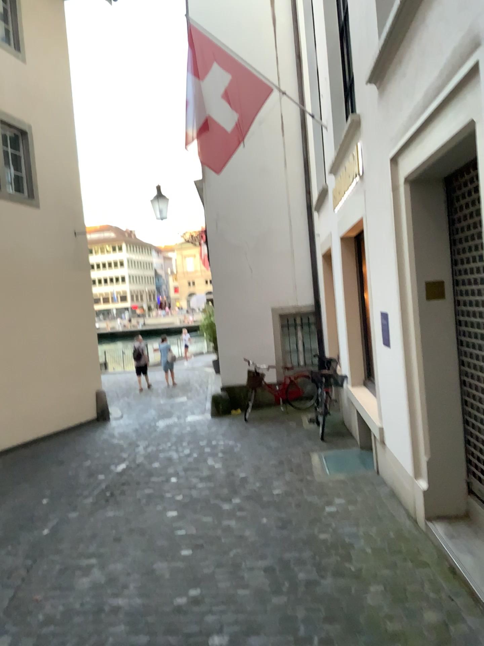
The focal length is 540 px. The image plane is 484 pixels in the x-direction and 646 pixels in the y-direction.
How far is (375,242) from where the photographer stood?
419cm

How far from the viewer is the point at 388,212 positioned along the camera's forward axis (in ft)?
12.1

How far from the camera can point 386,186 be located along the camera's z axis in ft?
12.2

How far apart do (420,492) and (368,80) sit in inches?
117

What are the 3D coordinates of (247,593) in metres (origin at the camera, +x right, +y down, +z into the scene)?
(0.04, 1.62, 3.15)

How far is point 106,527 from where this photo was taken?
4.29 meters

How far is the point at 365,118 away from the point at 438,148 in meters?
1.60

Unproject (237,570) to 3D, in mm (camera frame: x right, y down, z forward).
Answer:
(-25, 1624, 3453)

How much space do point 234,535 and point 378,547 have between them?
1.05 meters

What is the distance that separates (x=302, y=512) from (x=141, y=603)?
65.0 inches

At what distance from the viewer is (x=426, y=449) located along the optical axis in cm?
375

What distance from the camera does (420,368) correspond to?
3.75 metres

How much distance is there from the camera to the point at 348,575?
323cm

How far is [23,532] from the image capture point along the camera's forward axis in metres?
4.30

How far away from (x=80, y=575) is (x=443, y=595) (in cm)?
230

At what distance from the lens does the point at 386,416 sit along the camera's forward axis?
167 inches

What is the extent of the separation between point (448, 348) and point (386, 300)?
62cm

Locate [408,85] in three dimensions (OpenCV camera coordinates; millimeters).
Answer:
(959, -1317, 3094)
